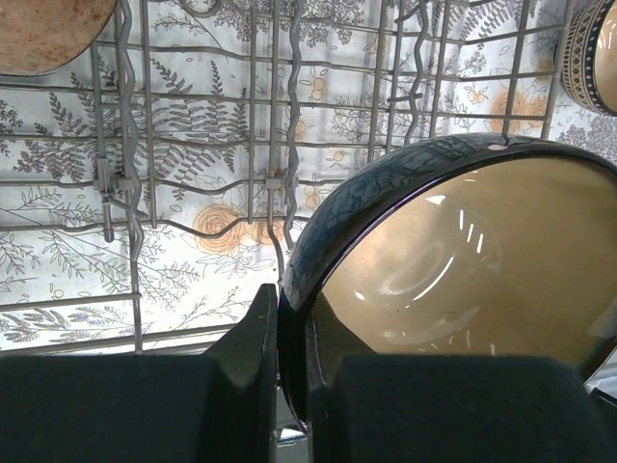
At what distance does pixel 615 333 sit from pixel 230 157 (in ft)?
0.817

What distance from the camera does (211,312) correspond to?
13.26 inches

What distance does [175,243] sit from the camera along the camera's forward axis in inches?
12.18

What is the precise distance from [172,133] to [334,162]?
128mm

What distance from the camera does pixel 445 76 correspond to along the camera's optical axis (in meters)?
0.358

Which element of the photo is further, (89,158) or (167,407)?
(89,158)

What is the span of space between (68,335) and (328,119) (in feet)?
0.834

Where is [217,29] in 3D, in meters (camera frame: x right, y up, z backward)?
(-0.062, 0.137, -0.280)

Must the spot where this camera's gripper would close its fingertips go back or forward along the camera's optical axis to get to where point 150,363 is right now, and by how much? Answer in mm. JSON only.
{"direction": "back", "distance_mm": 115}

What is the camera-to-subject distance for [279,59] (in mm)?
296

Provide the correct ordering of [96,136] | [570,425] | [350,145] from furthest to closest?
[350,145] > [96,136] > [570,425]

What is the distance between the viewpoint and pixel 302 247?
0.114 meters

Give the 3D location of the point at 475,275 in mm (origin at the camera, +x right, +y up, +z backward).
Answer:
(69, -18, -171)

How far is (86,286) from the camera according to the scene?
293 mm

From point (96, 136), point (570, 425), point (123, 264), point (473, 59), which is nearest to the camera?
point (570, 425)

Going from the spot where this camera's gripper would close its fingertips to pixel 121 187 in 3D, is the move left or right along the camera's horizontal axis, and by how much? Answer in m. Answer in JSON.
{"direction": "left", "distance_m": 0.125}

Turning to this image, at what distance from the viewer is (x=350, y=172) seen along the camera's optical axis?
348 millimetres

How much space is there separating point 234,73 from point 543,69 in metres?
0.299

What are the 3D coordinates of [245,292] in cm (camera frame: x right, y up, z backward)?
(-5.3, -5.1, -34.3)

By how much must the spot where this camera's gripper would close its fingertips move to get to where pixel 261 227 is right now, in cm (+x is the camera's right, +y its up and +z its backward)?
(-3.3, 2.4, -18.4)

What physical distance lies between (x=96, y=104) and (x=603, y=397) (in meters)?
0.542

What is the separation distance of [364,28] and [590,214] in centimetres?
24.3

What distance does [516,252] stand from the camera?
6.32 inches

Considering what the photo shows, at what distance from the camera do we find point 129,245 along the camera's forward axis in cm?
29.7

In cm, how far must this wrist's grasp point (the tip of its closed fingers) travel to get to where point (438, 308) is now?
6.6

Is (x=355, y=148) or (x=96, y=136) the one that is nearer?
(x=96, y=136)

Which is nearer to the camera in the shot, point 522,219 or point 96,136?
point 522,219
